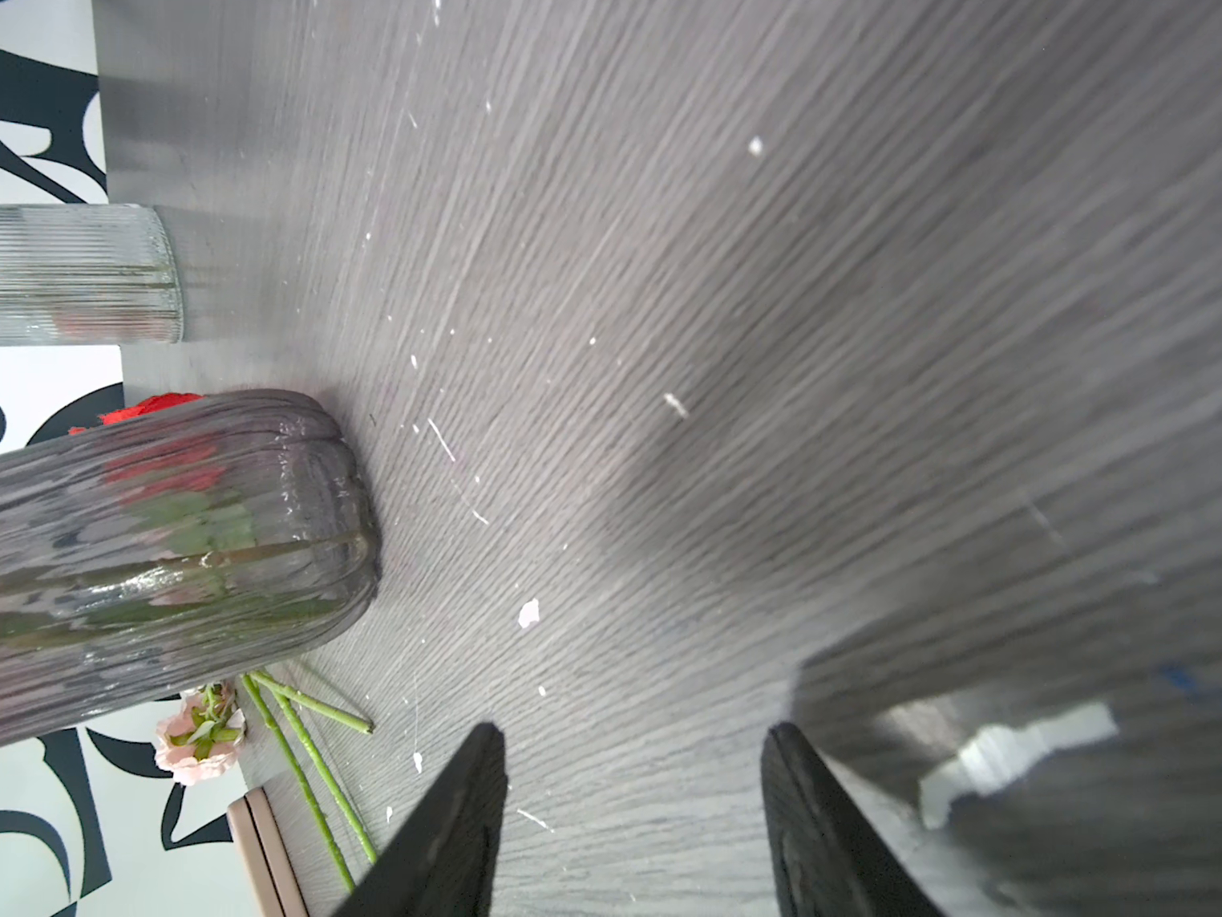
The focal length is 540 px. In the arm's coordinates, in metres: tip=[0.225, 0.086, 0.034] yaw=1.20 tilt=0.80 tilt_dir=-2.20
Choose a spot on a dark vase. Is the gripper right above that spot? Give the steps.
Dark vase: at (150, 553)
Going straight down, the gripper lands at: (713, 685)
Error right in the picture ≈ -0.163 m
Error up in the picture ≈ -0.004 m
Picture right, in the arm's axes = (cos(yaw), sin(yaw)) = (cos(1.20), sin(1.20)) = (0.362, 0.932)
Picture up, in the arm's axes = (-sin(yaw), cos(yaw)) = (-0.932, 0.362)
Move = error right * picture right + error up * picture up = -0.163 * (0.362, 0.932) + (-0.004) * (-0.932, 0.362) = (-0.055, -0.153) m
Goal = tip + move = (0.225, 0.086) + (-0.055, -0.153) = (0.170, -0.067) m
Distance to move = sqrt((-0.055)^2 + (-0.153)^2) = 0.163 m
Lined up (within 0.02 m)? 0.163 >= 0.02, so no
